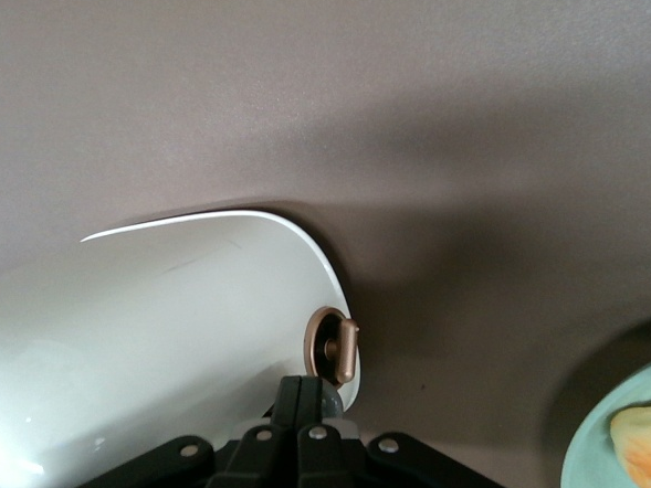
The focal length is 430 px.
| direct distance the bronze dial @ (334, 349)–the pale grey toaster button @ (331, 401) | 60 millimetres |
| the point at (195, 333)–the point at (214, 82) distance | 145 millimetres |
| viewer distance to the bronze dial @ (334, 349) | 199 millimetres |
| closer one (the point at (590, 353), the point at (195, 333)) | the point at (195, 333) |
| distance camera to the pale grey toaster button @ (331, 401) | 139 millimetres |
